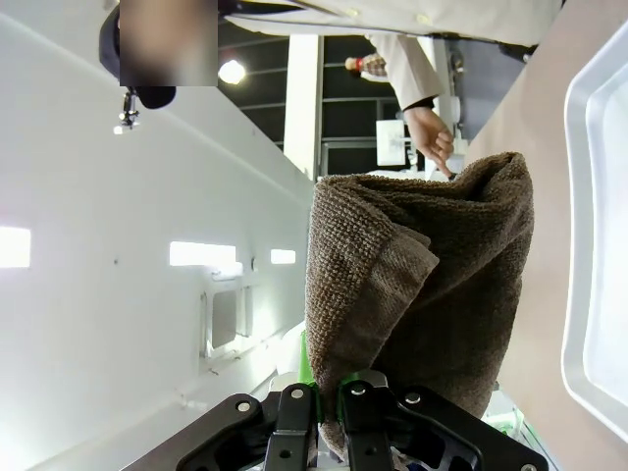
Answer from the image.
The depth gap between point x=495, y=400 and the farther point x=149, y=303 is 1.4 m.
The distance between the lens and point x=109, y=103 is 1.8 m.
The image puts point x=325, y=71 at a depth of 5.4 m.
Point x=48, y=350 is at a depth of 1.4 m.
The camera sees point x=534, y=120 at a depth of 0.5 m.
